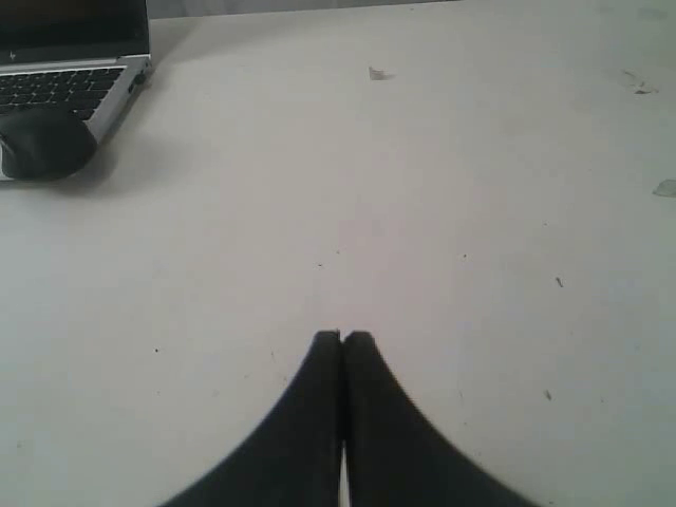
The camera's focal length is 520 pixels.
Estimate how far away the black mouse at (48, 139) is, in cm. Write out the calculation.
Real size: about 4.9 cm
Edge pixels: (48, 109), (48, 180)
Size in pixels = 180 - 109 = 71 px
Depth = focal length * real size / size in pixels = 520 * 4.9 / 71 = 35.9 cm
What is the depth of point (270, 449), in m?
0.072
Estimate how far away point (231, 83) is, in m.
0.528
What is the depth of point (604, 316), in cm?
27.9
